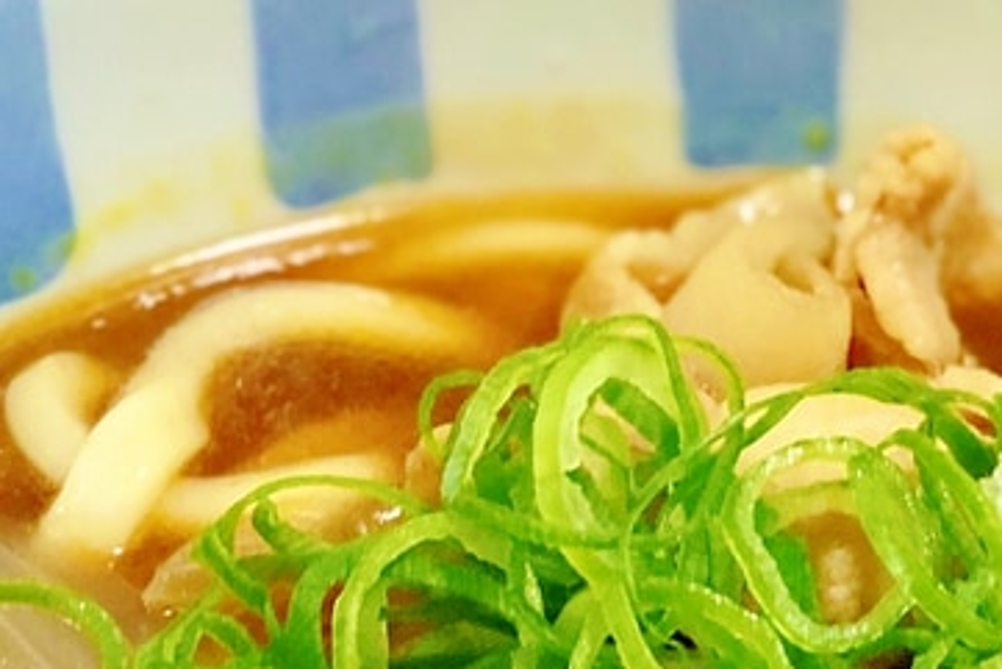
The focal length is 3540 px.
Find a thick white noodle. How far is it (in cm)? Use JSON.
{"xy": [187, 376], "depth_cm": 32.1}
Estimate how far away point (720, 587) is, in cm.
26.3
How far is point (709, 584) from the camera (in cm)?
26.3
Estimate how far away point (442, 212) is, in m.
0.343
